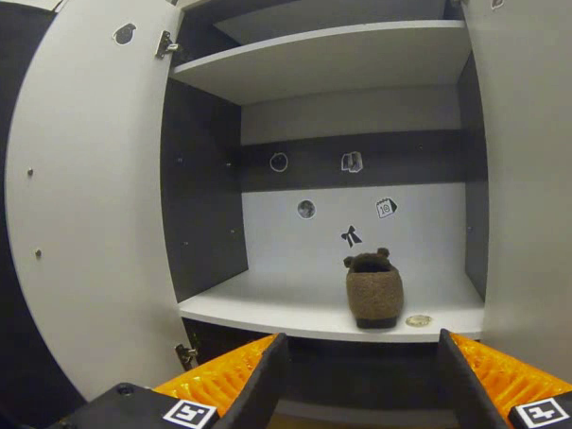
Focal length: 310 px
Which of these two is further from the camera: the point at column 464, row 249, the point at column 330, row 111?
point at column 330, row 111
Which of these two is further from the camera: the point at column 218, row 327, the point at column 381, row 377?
point at column 218, row 327
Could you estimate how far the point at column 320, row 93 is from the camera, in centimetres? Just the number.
59.3
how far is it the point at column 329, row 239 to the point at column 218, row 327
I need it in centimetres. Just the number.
30.5
